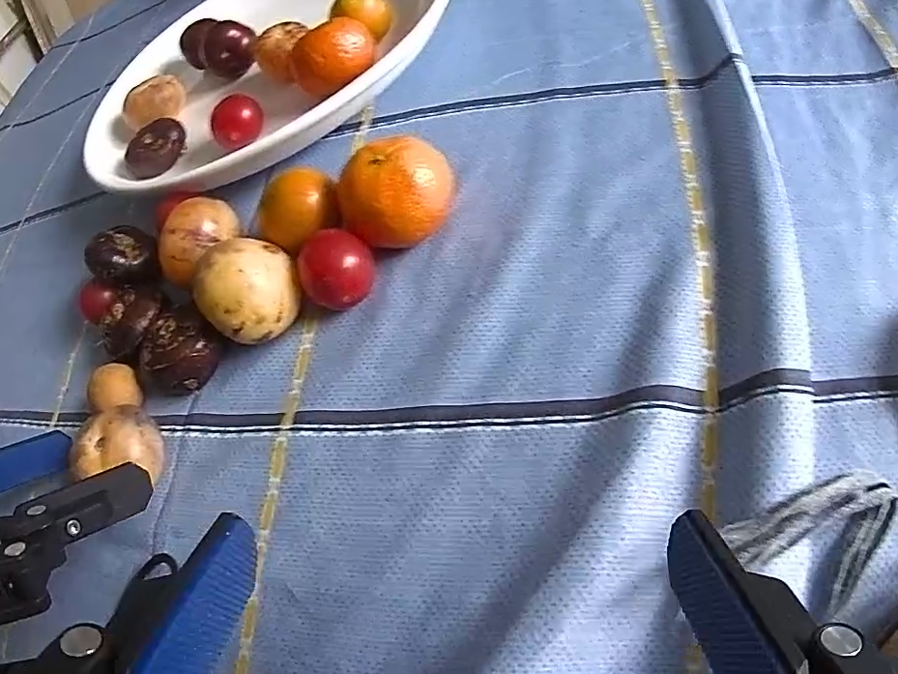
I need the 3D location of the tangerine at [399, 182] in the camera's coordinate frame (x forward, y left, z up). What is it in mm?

(217, 25, 67)

